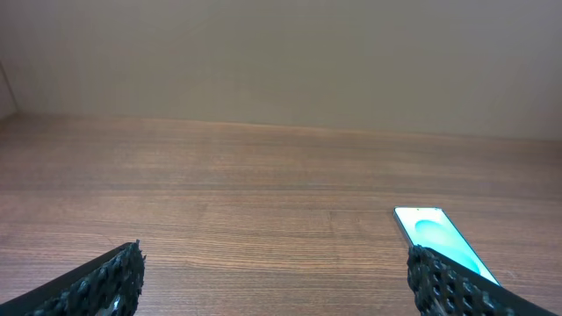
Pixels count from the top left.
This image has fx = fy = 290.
Input: how far till the fingertips are even with the phone @ (430,231)
Measure in m. Format: JSON
Output: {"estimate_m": 0.207}
Input: How far left or right should I steer the arm to line up with the phone @ (430,231)? Measure in m. Format: JSON Positive means left.
Output: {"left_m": -0.186}
